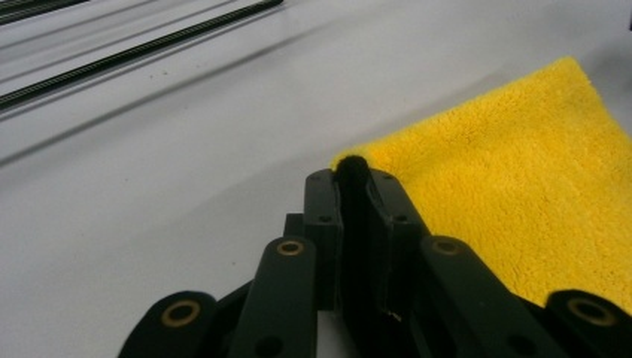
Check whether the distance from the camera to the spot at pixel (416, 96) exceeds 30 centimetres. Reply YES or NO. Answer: NO
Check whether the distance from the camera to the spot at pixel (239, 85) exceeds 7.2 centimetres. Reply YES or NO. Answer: YES
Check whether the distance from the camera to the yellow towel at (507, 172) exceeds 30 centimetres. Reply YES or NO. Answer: NO
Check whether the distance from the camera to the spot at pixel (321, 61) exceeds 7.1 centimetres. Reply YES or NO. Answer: YES
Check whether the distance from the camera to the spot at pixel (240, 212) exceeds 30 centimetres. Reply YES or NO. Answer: NO
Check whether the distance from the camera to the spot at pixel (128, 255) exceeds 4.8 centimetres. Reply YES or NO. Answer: YES
